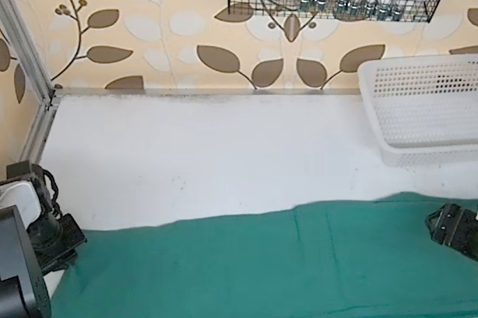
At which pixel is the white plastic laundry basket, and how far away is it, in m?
(464, 107), 1.198 m
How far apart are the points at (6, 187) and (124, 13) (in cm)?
53.3
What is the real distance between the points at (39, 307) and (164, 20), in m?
0.739
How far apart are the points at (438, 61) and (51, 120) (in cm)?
90.2
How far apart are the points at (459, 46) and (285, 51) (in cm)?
39.6
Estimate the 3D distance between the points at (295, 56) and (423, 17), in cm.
35.3
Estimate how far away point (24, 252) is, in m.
0.523
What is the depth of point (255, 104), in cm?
123.1
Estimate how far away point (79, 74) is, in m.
1.235
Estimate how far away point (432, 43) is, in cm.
116.9
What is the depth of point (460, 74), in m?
1.174
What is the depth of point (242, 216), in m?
1.022
